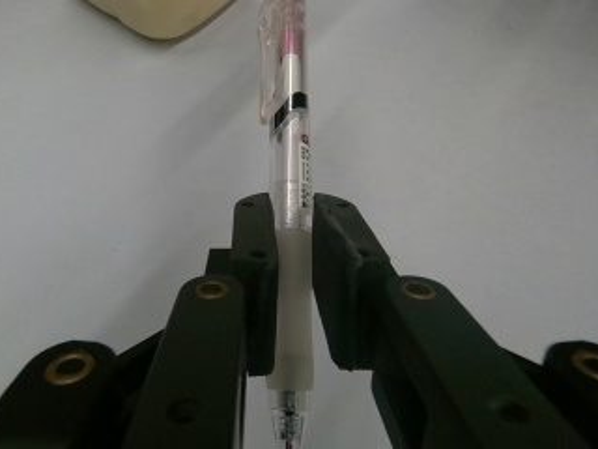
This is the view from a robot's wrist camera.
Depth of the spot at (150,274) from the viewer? Roughly 15 cm from the viewpoint.
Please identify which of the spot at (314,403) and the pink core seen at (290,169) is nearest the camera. It's the pink core seen at (290,169).
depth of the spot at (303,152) Roughly 11 cm from the viewpoint.
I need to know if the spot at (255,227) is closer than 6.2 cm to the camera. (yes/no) no
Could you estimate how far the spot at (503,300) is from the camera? I'd say 18 cm.
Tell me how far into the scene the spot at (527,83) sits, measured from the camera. 24 cm from the camera.
